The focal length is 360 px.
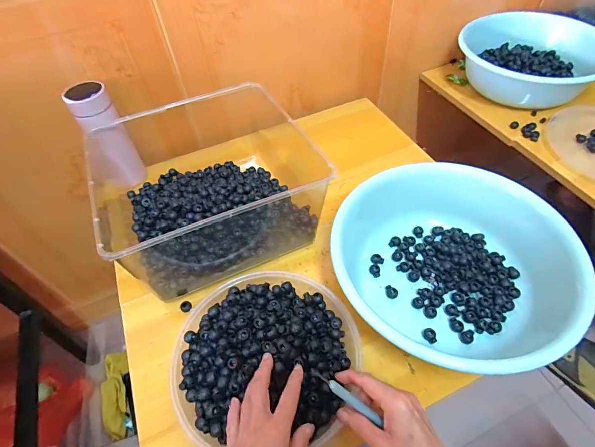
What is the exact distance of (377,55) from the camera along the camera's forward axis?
0.797m

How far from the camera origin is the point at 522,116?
749mm

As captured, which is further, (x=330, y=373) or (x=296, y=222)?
(x=296, y=222)

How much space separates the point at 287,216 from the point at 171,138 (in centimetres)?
32.2

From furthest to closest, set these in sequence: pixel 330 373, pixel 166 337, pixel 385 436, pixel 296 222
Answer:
pixel 296 222
pixel 166 337
pixel 330 373
pixel 385 436

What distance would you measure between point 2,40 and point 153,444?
23.40 inches

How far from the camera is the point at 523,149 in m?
0.691

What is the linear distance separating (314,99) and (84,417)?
91.4 cm

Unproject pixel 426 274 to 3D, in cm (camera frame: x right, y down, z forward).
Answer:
(18.9, 7.4, 52.2)

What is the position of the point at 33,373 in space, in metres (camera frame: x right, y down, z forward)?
(-0.508, 0.289, 0.687)

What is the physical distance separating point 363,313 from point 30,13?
0.612 metres

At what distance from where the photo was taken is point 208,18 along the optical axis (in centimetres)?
60.5

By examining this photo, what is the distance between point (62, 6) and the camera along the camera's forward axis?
515mm

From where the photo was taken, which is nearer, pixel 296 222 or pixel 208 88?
pixel 296 222

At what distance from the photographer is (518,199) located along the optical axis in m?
0.506

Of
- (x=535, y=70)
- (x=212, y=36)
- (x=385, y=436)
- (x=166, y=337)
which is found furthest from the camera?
(x=535, y=70)

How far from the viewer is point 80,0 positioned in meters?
0.519

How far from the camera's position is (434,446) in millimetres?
330

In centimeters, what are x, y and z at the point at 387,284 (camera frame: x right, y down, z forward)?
(13.0, 8.9, 51.8)

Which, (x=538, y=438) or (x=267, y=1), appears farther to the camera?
(x=538, y=438)

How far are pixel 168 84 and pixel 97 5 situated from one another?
0.154m

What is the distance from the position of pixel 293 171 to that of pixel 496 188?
1.098 ft

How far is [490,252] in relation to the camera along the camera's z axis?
0.543 m
